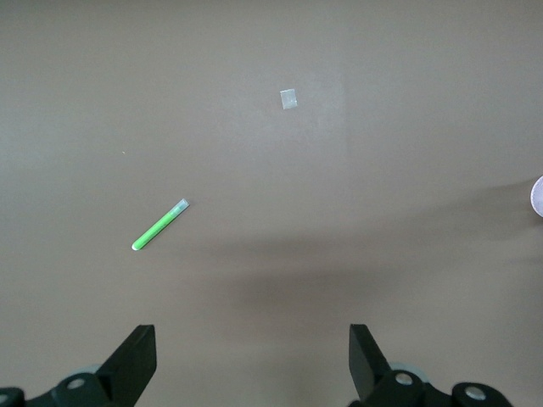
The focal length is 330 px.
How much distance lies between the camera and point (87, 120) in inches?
22.38

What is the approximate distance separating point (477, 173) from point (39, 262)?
797 mm

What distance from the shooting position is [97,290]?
0.615m

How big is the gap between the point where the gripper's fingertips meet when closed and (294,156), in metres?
0.418

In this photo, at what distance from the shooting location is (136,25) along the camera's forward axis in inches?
21.22

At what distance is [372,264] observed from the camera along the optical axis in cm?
57.0

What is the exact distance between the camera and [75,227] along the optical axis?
0.600 meters

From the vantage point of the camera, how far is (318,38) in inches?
20.56

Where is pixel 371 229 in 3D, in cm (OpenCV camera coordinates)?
(16.6, 3.8, 56.2)

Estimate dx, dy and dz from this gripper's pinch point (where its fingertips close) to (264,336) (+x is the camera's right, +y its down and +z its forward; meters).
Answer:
(-0.008, 0.176, 0.441)

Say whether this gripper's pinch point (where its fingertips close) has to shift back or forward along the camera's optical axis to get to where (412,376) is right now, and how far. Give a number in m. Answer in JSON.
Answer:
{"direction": "back", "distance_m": 0.060}

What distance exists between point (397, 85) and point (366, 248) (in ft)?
0.894

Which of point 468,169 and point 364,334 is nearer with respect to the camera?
point 364,334

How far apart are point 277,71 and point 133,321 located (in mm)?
523

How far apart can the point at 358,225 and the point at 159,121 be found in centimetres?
38.3

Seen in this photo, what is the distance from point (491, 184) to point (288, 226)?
343 mm

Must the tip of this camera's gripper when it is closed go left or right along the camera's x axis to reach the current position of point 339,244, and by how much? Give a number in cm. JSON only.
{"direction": "right", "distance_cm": 12.4}

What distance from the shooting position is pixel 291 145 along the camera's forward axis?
0.550 m

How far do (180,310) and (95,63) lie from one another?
0.459 metres

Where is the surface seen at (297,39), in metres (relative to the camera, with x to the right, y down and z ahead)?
(0.037, -0.269, 0.525)

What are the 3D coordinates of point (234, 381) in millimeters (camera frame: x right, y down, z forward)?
(-75, 332, 623)

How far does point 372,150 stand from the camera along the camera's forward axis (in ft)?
1.779

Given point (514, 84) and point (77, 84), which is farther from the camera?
point (77, 84)

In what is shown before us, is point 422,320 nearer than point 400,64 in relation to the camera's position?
No

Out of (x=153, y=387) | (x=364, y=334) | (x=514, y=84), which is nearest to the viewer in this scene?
(x=364, y=334)

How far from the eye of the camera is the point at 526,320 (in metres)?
0.566

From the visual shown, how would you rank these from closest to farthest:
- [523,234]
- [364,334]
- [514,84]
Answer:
[364,334], [514,84], [523,234]
